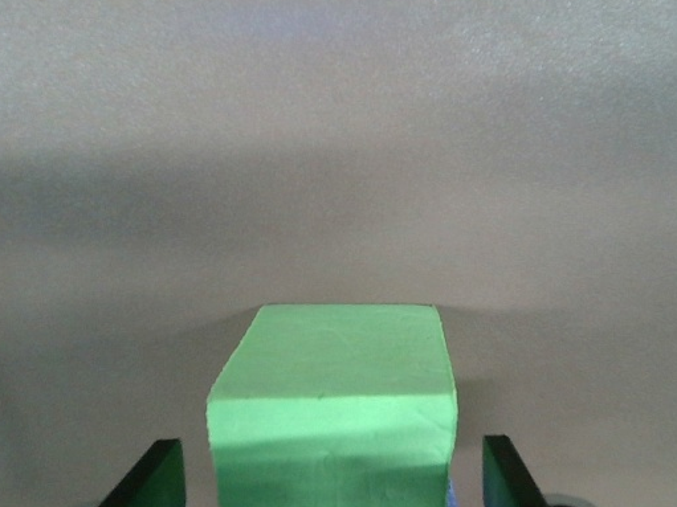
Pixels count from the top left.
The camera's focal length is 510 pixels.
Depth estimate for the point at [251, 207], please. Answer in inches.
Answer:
approximately 6.6in
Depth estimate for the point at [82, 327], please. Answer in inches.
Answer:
approximately 7.2in
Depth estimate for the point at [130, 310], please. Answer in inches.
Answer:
approximately 7.1in
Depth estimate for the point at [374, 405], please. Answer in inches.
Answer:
approximately 4.4in
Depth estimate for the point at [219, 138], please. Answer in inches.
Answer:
approximately 6.4in
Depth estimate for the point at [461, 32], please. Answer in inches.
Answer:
approximately 5.9in
